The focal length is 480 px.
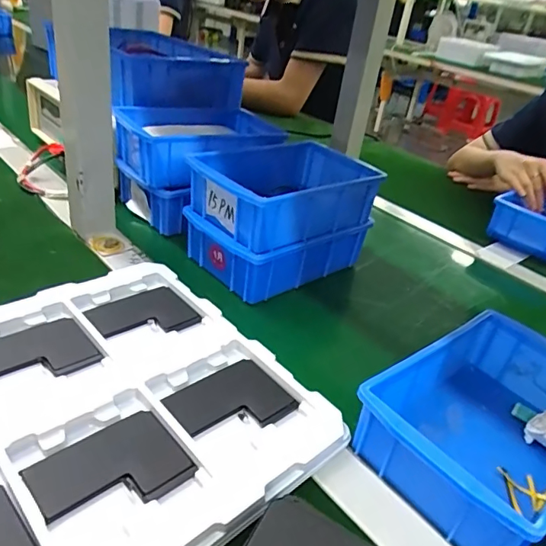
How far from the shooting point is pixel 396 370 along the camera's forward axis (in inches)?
14.38

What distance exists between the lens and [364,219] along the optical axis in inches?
22.64

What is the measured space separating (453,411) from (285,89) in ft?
3.106

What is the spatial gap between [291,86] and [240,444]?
1.012 metres

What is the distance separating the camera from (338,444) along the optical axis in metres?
0.364

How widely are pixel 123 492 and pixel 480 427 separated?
289mm

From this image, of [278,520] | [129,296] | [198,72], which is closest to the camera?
[278,520]

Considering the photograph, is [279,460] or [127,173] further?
[127,173]

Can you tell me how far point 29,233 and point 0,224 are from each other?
70mm

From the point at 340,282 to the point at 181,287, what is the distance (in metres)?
0.206

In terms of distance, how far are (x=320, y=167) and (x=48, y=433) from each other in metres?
0.440

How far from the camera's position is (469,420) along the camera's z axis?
0.410m

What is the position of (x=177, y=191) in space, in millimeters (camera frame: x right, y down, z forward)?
(-115, -98, 579)

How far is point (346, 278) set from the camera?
0.612 m

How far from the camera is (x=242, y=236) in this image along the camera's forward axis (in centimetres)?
49.8

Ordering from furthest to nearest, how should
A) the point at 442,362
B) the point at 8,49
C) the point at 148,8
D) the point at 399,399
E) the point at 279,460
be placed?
1. the point at 8,49
2. the point at 148,8
3. the point at 442,362
4. the point at 399,399
5. the point at 279,460

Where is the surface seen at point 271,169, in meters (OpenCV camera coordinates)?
(-0.002, -0.137, 0.641)

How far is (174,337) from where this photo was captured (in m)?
0.437

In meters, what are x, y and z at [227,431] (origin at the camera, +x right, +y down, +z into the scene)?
(-0.034, 0.118, 0.358)

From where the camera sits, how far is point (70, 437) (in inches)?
13.13

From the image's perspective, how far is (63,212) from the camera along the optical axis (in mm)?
652

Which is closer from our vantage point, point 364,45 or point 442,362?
point 442,362
